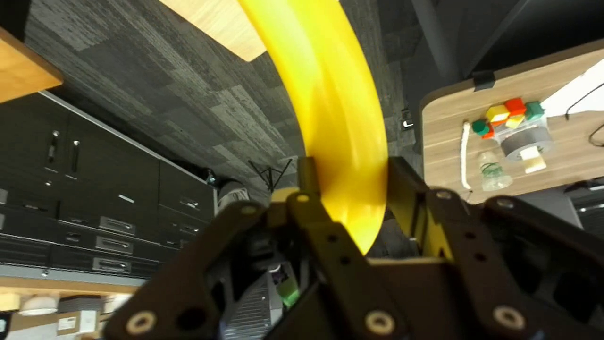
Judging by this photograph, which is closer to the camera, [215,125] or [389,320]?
[389,320]

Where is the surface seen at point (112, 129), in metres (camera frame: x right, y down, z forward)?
(-0.988, -0.221, 1.788)

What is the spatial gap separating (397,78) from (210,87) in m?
1.000

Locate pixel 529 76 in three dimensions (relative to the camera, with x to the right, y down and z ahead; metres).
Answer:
(0.551, -0.232, 0.844)

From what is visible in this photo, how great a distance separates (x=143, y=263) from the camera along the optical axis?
5.548ft

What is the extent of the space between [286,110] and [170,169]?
81.0 centimetres

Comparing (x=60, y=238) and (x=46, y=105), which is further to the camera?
(x=46, y=105)

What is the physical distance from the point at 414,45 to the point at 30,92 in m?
1.539

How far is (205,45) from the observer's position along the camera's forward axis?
1500 mm

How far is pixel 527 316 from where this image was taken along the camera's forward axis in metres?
0.070

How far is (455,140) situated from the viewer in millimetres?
1099

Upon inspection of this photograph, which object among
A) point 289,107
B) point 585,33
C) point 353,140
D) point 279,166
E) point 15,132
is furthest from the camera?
point 279,166

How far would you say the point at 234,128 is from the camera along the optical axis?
6.960 ft

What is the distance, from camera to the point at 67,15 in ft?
4.238

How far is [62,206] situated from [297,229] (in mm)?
1593

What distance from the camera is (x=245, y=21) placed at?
1.237ft

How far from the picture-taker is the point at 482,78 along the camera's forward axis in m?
0.847
